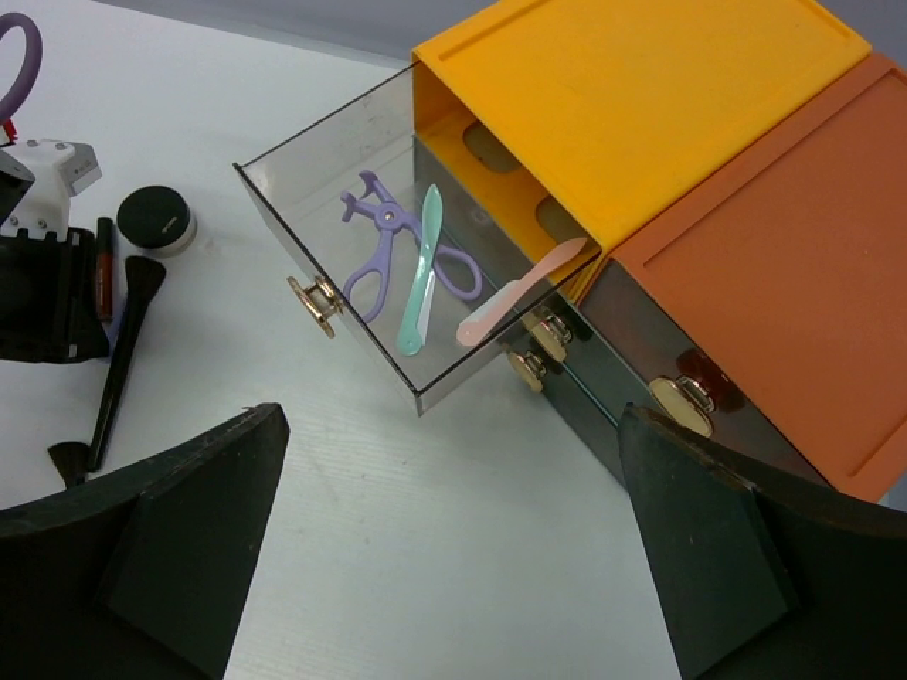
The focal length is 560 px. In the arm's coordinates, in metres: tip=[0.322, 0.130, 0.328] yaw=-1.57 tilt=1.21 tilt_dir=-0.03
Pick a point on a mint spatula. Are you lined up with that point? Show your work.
Mint spatula: pixel (420, 276)
Going straight down, the gripper lands at: (430, 503)
Error right in the picture: about -0.010 m
Error up in the picture: about 0.117 m
Picture right, in the arm's axes = (cos(yaw), sin(yaw)) = (cos(-1.57), sin(-1.57)) = (0.001, -1.000)
Picture up, in the arm's axes = (-sin(yaw), cos(yaw)) = (1.000, 0.001)
Move = error right * picture right + error up * picture up = -0.010 * (0.001, -1.000) + 0.117 * (1.000, 0.001) = (0.117, 0.010) m
Goal = tip + move = (0.322, 0.130) + (0.117, 0.010) = (0.439, 0.140) m
Length of the move = sqrt(0.117^2 + 0.010^2) = 0.117 m
Lined up (within 0.02 m)? 0.117 >= 0.02, so no
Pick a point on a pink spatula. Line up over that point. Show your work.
Pink spatula: pixel (510, 295)
Going straight down, the gripper lands at: (430, 503)
Error right in the picture: about 0.045 m
Error up in the picture: about 0.108 m
Picture right, in the arm's axes = (cos(yaw), sin(yaw)) = (cos(-1.57), sin(-1.57)) = (0.001, -1.000)
Picture up, in the arm's axes = (-sin(yaw), cos(yaw)) = (1.000, 0.001)
Move = error right * picture right + error up * picture up = 0.045 * (0.001, -1.000) + 0.108 * (1.000, 0.001) = (0.108, -0.045) m
Goal = tip + move = (0.322, 0.130) + (0.108, -0.045) = (0.430, 0.085) m
Length of the move = sqrt(0.108^2 + (-0.045)^2) = 0.117 m
Lined up to begin with (within 0.02 m)? 0.117 >= 0.02, so no
